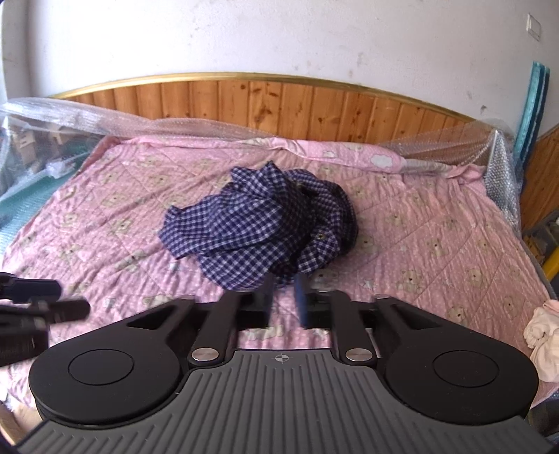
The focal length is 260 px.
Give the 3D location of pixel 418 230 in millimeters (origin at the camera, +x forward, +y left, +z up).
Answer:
(595, -330, -1)

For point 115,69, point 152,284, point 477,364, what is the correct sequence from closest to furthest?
point 477,364 < point 152,284 < point 115,69

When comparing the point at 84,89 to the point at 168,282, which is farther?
the point at 84,89

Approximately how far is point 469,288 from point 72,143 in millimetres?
1286

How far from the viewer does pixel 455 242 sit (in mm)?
576

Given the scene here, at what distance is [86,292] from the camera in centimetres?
39.4

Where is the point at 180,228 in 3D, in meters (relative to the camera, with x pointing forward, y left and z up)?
(0.451, 0.190, 0.002)

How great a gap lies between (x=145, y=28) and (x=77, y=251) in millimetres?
649

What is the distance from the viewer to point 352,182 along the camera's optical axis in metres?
0.714

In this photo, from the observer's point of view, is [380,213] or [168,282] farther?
[380,213]

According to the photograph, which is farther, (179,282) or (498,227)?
(498,227)

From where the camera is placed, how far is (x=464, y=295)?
0.459 m

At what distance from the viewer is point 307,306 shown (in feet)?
0.308

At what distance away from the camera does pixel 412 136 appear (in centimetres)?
74.0

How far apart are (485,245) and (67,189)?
1.232 metres

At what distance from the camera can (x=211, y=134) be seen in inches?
31.17

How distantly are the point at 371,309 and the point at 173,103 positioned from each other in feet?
2.789

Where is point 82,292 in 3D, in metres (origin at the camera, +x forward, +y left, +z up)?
(0.391, 0.396, -0.122)

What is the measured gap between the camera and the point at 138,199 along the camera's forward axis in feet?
1.931

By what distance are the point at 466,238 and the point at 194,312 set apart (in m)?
0.726

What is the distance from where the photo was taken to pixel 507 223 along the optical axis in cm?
65.4

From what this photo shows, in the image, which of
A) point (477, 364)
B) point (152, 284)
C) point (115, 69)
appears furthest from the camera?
point (115, 69)

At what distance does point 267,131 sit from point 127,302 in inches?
24.54
